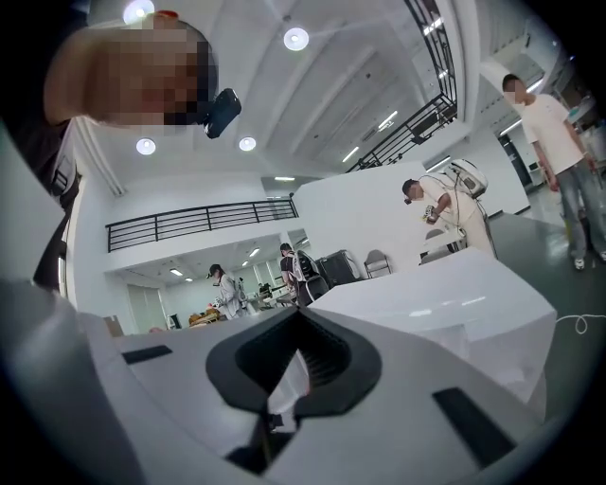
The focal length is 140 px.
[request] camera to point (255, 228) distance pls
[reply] Approx. 14.7 ft.
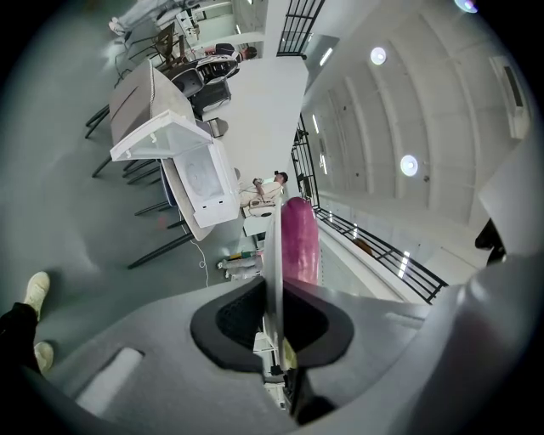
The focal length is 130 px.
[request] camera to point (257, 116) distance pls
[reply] Approx. 10.2 ft.
